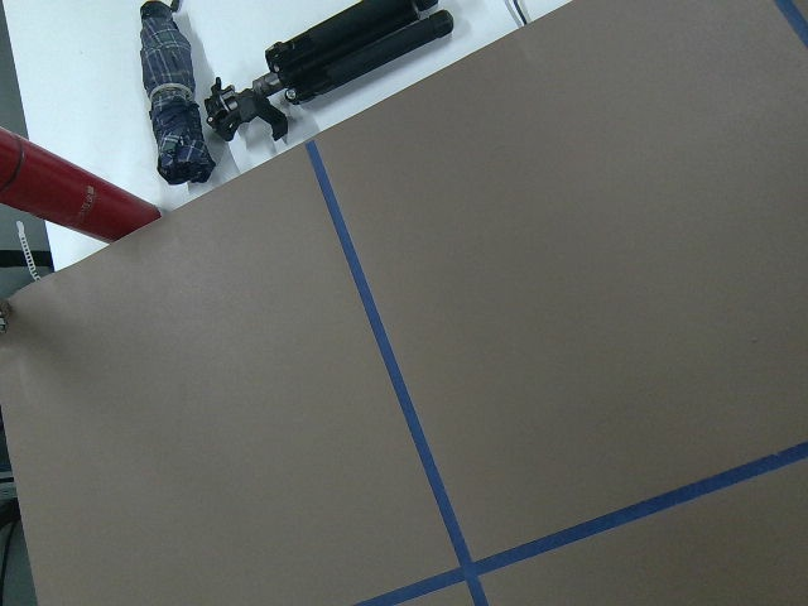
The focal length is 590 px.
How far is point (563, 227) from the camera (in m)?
0.477
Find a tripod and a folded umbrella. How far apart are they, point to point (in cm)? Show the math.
Tripod: pixel (342, 52), depth ≈ 63.7 cm
Folded umbrella: pixel (178, 95), depth ≈ 68.1 cm
Difference in the image plane ≈ 19.8 cm
Depth difference = 68.1 − 63.7 = 4.4 cm
Straight-line distance = √(difference in the image plane² + depth difference²) = √(19.8² + 4.4²) = 20.3 cm
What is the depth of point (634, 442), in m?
0.434
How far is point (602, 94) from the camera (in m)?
0.488
